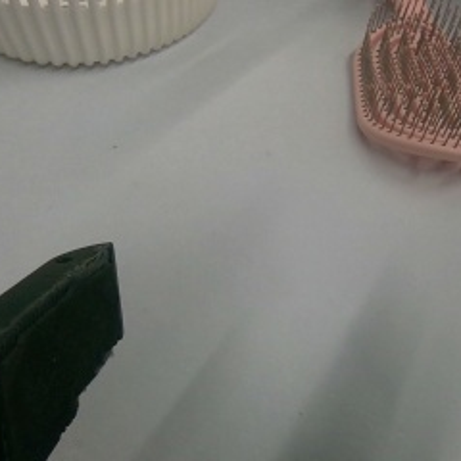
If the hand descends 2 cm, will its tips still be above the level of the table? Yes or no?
Yes.

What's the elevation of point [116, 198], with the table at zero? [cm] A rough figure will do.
0 cm.

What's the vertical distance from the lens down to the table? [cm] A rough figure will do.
13 cm.

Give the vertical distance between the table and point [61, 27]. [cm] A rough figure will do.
3 cm.

